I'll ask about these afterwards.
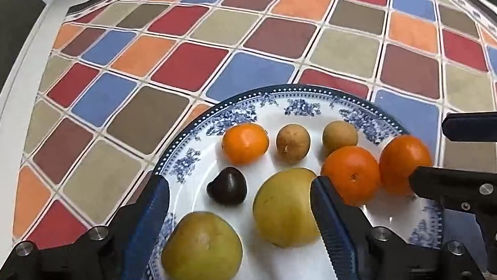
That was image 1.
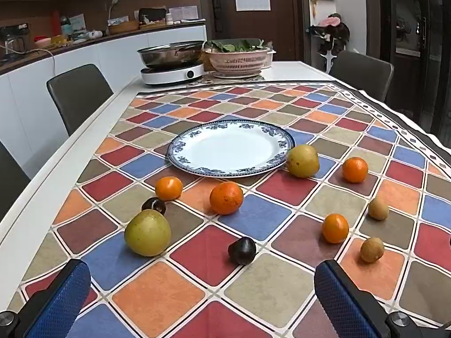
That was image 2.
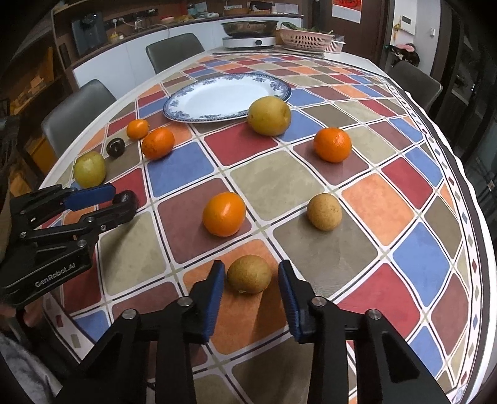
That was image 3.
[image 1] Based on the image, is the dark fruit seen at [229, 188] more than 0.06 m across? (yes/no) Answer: No
